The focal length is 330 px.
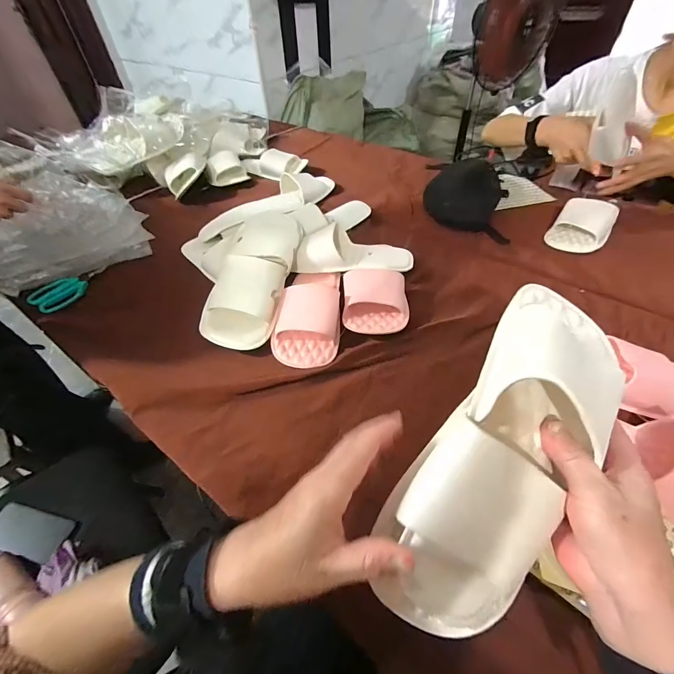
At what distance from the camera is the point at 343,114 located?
64.38 inches

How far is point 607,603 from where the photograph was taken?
202mm

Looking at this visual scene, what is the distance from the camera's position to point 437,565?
8.71 inches

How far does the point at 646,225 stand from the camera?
29.35 inches

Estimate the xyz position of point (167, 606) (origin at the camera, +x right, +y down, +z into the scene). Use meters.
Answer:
(-0.115, 0.183, 0.226)

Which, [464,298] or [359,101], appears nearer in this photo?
[464,298]

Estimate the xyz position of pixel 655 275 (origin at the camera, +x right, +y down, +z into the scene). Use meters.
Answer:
(0.579, -0.112, 0.605)

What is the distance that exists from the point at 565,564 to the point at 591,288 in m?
0.52

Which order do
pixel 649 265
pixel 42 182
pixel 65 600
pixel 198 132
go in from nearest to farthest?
pixel 65 600
pixel 649 265
pixel 42 182
pixel 198 132

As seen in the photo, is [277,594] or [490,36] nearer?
[277,594]

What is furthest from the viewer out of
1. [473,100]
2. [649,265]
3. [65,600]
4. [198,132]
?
[473,100]

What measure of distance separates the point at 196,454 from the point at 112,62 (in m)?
2.66

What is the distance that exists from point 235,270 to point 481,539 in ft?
1.42

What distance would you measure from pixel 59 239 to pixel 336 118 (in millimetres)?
1407

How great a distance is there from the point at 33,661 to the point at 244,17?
2.00 m

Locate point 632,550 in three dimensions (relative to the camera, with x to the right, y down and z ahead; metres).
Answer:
(0.172, 0.124, 0.194)

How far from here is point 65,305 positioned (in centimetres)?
58.8

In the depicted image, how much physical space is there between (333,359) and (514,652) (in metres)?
0.34

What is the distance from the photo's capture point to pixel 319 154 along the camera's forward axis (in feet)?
3.23

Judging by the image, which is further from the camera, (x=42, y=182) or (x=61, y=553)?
(x=42, y=182)

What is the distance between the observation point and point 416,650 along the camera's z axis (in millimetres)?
271

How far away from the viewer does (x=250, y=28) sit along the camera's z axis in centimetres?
144.9

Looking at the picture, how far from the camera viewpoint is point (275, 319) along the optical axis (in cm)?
50.6
